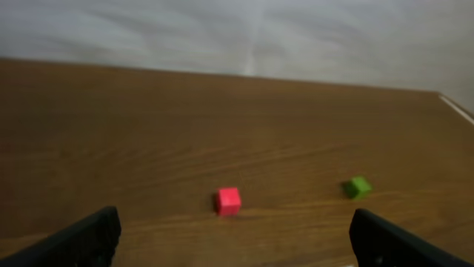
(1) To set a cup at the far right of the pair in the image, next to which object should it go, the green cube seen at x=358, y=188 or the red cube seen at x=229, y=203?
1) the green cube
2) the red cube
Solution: 1)
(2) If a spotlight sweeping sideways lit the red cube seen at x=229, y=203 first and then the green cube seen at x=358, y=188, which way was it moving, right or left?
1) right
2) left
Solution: 1)
